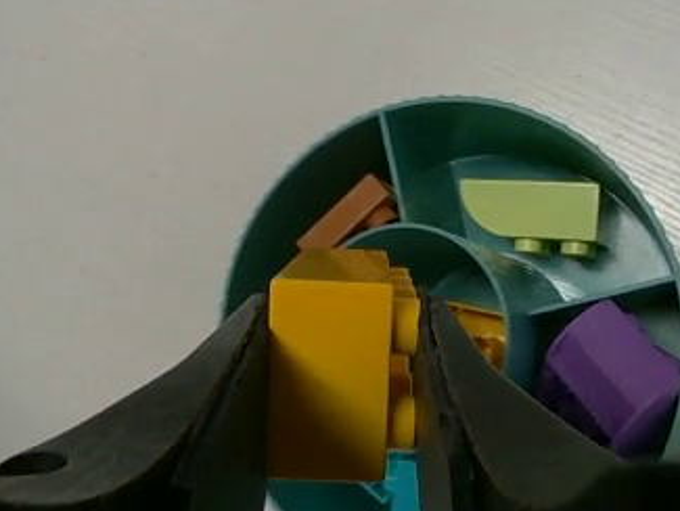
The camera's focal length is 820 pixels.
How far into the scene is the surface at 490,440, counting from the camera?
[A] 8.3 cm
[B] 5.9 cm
A
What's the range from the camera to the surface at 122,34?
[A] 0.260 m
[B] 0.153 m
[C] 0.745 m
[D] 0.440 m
D
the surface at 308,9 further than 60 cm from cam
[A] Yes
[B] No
B
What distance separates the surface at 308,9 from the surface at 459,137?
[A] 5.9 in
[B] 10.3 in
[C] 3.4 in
A
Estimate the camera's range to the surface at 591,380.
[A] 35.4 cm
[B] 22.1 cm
B
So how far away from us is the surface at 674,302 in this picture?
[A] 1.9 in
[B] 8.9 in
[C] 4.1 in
B
